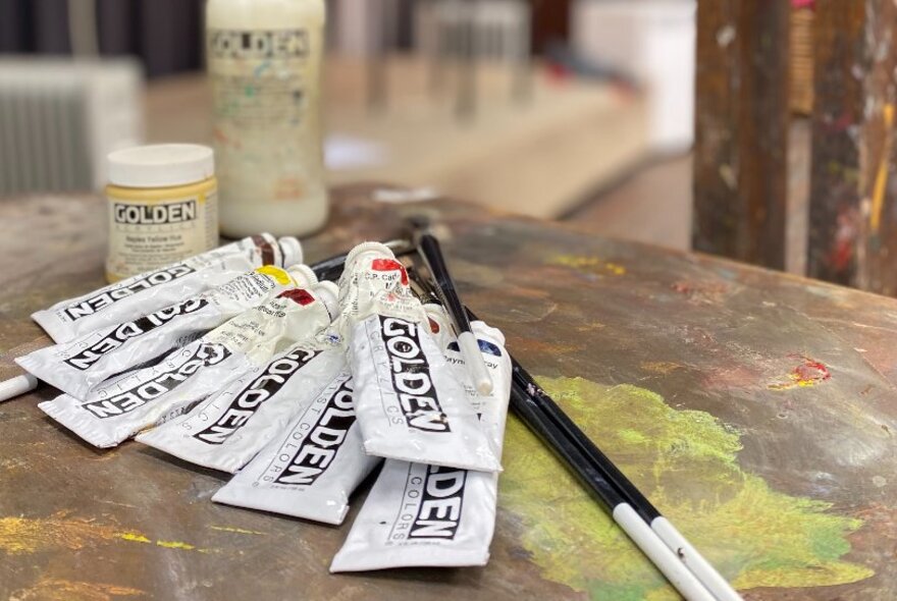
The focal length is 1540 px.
**Question:** How far from the camera would you say the white paint tube at (195,368) is?
**Answer:** 757 millimetres or so.

**Question:** What is the true 3D distance from point (68,374) to the white paint tube at (195,368)?
**Answer:** My estimate is 61 millimetres.

**Question:** Which is at a greater distance from the camera, the plastic jar at (160,207) or point (183,445)?
**Answer:** The plastic jar at (160,207), by depth.

**Question:** 2000 millimetres: is the jar lid at (161,165) farther than that from the camera? (yes/no)
**Answer:** no

**Question:** What's the camera's distance to point (797,309)?
**Answer:** 864 millimetres, roughly.

**Question:** What's the camera depth reading for point (68,374)?
**Answer:** It's 748 millimetres away.

**Question:** Say the depth of point (728,400).
**Answer:** Point (728,400) sits about 751 millimetres away.

